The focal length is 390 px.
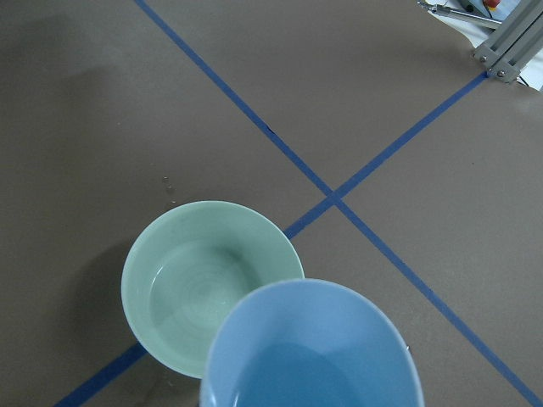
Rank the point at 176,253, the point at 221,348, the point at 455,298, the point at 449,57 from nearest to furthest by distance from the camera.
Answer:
the point at 221,348 < the point at 176,253 < the point at 455,298 < the point at 449,57

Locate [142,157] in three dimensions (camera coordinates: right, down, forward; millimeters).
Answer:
(-114, -39, 343)

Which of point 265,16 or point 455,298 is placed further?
point 265,16

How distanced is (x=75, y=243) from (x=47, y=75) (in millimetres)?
175

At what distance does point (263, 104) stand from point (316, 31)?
0.165m

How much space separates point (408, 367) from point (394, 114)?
0.357 m

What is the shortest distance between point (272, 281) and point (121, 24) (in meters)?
0.325

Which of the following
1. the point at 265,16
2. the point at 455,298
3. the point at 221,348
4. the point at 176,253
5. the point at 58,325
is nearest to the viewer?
the point at 221,348

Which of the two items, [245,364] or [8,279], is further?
[8,279]

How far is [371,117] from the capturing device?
0.452m

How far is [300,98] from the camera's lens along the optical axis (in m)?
0.436

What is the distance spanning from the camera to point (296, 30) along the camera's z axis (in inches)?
19.72

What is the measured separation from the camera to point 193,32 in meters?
0.445

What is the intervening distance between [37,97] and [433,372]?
16.12 inches

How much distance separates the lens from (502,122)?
0.517 meters

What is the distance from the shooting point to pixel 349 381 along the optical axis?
176 millimetres

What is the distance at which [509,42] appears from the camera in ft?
1.745

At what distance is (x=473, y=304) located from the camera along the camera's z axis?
358 mm

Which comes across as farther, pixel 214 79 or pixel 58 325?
pixel 214 79

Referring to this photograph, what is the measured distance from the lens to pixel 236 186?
1.163 ft

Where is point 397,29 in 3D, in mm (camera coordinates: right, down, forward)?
(182, -251, 566)

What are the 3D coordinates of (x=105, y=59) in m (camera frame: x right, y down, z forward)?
(-0.166, -0.142, 0.389)

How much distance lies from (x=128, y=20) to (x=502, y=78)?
50.7cm
